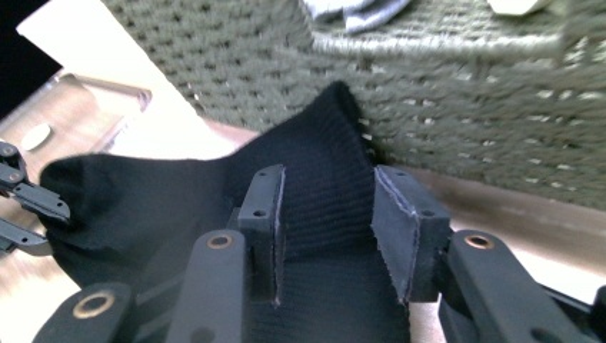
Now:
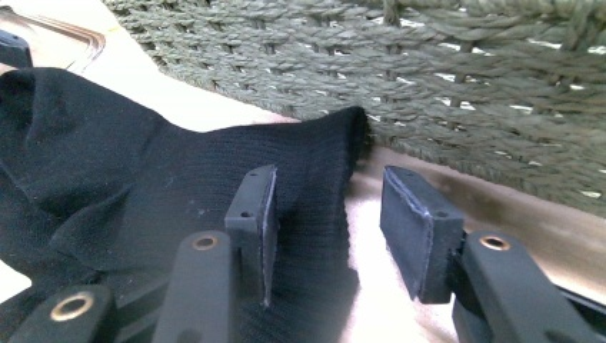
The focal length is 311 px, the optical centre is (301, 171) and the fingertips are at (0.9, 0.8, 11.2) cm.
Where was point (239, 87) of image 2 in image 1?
[262, 122]
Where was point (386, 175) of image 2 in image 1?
[377, 174]
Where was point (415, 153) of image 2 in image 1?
[403, 162]
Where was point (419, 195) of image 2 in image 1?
[407, 194]
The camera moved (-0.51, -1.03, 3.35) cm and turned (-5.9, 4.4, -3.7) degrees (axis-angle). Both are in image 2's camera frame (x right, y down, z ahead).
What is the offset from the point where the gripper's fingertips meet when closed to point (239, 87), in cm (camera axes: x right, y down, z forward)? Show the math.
In image 1: (262, 122)
Lens distortion: small
Corrected for the turn = (262, 122) rotated by (5.9, -4.4, 3.7) degrees = (241, 84)
Shift in y = 84 - 87 = -3 px, too small to triangulate
Depth by eye ≈ 16.6 cm
Right of the camera = (x - centre x) × depth / focal length = (239 - 301) × 16.6 / 311 = -3.3 cm
Down from the camera = (y - centre y) × depth / focal length = (87 - 171) × 16.6 / 311 = -4.5 cm
Offset = (right, down, depth) - fingertips = (-3.3, -4.5, 16.6) - (0.9, 0.8, 11.2) = (-4.2, -5.3, 5.4) cm
Between the fingers? no
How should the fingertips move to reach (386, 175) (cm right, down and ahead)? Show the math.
In image 1: (377, 174)
Lens distortion: small
Corrected for the turn = (377, 174) rotated by (5.9, -4.4, 3.7) degrees = (353, 146)
Shift in x = 353 - 386 = -33 px
Pixels from centre = 353 - 301 = 52 px
Depth = (focal length × move right - pixels from centre × move ahead) / shift = (311 × (-0.51) - 52 × 3.35) / (-33) = (-158.61 - 174.2) / (-33) = -332.81 / (-33) = 10.1 cm
Right of the camera = (x - centre x) × depth / focal length = (386 - 301) × 10.1 / 311 = 2.8 cm
Down from the camera = (y - centre y) × depth / focal length = (175 - 171) × 10.1 / 311 = 0.1 cm
Offset = (right, down, depth) - fingertips = (2.8, 0.1, 10.1) - (0.9, 0.8, 11.2) = (1.9, -0.7, -1.1) cm
Between the fingers? maybe
